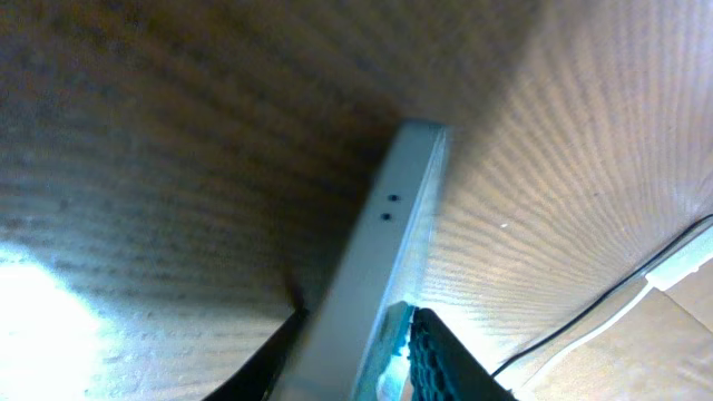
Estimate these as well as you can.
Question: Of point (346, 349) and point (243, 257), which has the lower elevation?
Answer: Point (243, 257).

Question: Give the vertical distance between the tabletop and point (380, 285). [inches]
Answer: 0.8 inches.

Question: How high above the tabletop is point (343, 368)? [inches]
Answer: 1.1 inches.

